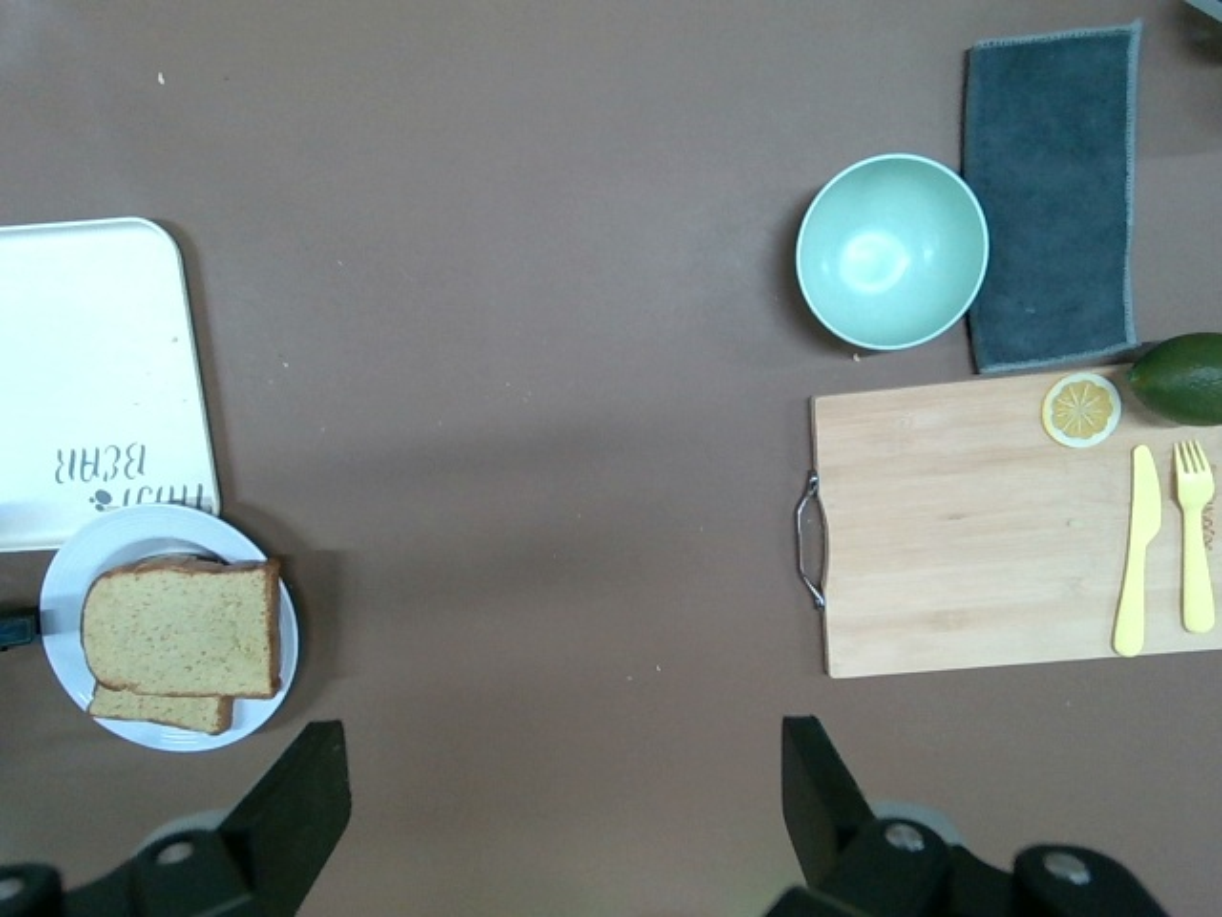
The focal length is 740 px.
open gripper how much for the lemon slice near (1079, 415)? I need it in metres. Roughly 0.058 m.
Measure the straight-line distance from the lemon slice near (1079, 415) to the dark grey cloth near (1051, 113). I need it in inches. Roughly 8.9 in.
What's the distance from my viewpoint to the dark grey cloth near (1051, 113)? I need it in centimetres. Roughly 54.1 cm.
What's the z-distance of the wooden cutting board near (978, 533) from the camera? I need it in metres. Roughly 0.589 m.
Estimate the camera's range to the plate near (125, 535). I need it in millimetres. Roughly 602 mm.
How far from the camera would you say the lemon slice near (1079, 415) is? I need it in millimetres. Roughly 566 mm.
